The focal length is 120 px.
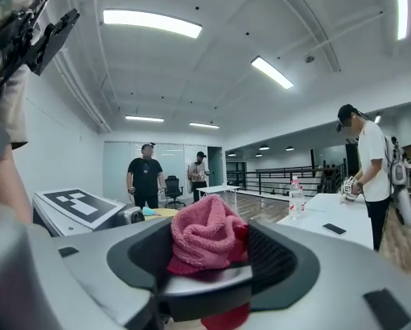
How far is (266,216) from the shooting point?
2394 millimetres

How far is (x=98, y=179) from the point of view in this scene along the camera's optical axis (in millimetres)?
3464

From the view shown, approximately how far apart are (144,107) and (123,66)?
191.4cm

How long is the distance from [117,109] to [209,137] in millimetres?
3947

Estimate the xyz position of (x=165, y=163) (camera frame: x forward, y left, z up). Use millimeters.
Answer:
(4660, 1589, 54)

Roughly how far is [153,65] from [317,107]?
425.3 cm

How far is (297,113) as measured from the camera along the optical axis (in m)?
2.738

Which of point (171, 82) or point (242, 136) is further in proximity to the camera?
point (242, 136)

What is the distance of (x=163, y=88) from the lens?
10.314 feet

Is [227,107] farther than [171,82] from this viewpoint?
Yes

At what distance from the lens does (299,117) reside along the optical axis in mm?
2696

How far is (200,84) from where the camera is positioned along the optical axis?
3124 mm

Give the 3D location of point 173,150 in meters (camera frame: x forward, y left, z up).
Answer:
(4.821, 1.315, 0.582)

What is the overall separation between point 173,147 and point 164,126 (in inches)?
35.76

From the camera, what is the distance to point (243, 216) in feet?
8.400

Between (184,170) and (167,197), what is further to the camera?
(184,170)

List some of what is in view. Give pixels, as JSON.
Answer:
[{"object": "cloth", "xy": [206, 234]}]

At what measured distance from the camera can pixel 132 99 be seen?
3.403 meters
